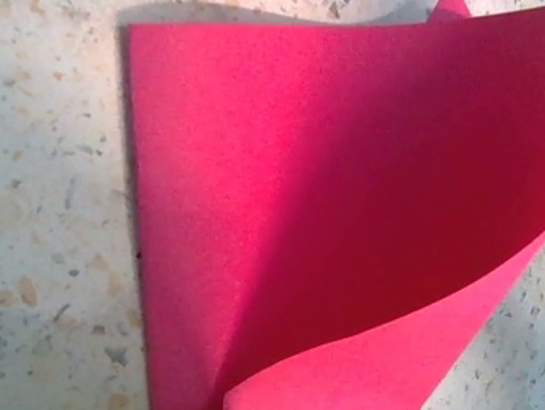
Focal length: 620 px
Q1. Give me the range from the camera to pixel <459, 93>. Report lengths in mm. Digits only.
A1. 105

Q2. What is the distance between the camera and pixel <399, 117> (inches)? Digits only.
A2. 4.0

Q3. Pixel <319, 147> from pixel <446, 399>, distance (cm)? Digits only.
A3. 7.6

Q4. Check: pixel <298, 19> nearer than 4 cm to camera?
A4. no

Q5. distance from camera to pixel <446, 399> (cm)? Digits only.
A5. 13.9

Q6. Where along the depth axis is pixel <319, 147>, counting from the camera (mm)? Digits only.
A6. 93

